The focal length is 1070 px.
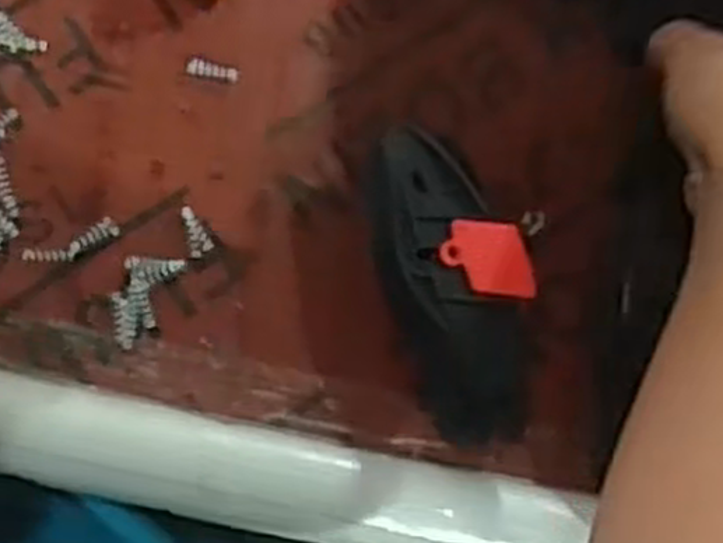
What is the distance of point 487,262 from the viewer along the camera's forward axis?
481mm

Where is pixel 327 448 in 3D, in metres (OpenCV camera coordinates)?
(-0.017, 0.076, 0.471)

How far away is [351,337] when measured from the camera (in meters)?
0.507

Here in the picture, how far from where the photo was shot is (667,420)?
41.6cm

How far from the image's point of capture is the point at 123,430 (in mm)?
437

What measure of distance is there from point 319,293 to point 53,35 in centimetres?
16.7

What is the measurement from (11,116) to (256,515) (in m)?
0.200

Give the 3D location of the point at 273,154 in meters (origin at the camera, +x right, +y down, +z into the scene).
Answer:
(-0.042, -0.053, 0.494)

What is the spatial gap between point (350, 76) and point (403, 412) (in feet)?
0.507

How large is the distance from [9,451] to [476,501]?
20.6cm

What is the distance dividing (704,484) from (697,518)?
13 mm

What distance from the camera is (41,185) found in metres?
0.447

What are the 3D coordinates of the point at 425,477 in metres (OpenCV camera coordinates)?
(0.024, 0.091, 0.496)

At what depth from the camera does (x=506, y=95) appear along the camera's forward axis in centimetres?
54.4

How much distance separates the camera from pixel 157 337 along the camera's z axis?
45.9 cm

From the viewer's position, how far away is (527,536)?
0.496 meters

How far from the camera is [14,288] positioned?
43.6cm
